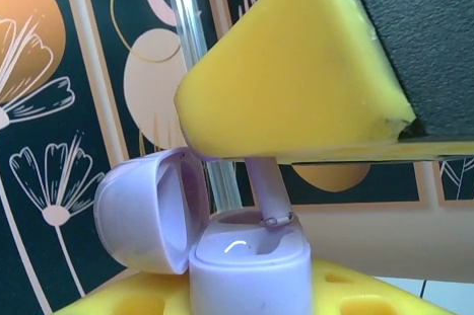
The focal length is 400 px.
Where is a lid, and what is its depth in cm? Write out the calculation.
Location: (143, 208)
Edges: (141, 157), (163, 272)
Span in the image = sqrt((163 - 141)**2 + (272 - 157)**2) = 117 px
Actual span ~ 2.1 cm
Depth = focal length * actual span / span in the image = 400 * 2.1 / 117 = 7.2 cm
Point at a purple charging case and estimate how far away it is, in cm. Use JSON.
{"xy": [251, 301], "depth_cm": 6.0}
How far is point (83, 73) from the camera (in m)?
0.66
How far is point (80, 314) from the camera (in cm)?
6.7
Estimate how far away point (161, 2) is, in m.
0.84
